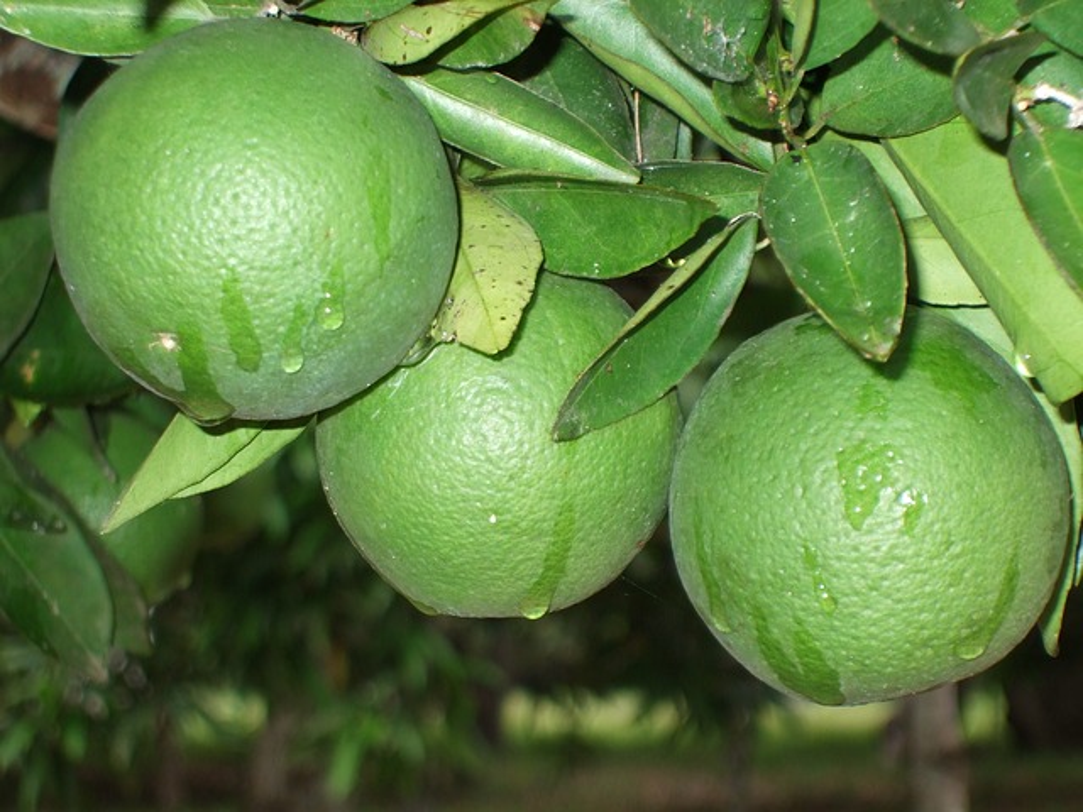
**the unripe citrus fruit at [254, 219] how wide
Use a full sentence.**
The unripe citrus fruit at [254, 219] has a width of 2.9 inches.

